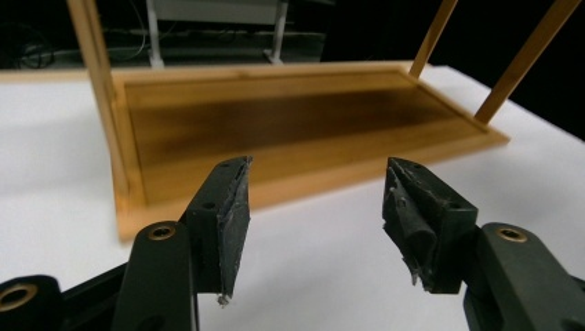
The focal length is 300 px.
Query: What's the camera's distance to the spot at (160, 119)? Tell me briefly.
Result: The spot at (160, 119) lies at roughly 11.8 in from the camera.
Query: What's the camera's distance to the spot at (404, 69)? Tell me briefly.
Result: The spot at (404, 69) lies at roughly 20.8 in from the camera.
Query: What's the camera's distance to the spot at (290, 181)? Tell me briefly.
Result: The spot at (290, 181) lies at roughly 10.4 in from the camera.
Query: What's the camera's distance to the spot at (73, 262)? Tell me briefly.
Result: The spot at (73, 262) lies at roughly 7.3 in from the camera.
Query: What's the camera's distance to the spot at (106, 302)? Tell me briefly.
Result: The spot at (106, 302) lies at roughly 2.5 in from the camera.
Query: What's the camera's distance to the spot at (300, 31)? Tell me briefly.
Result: The spot at (300, 31) lies at roughly 95.2 in from the camera.
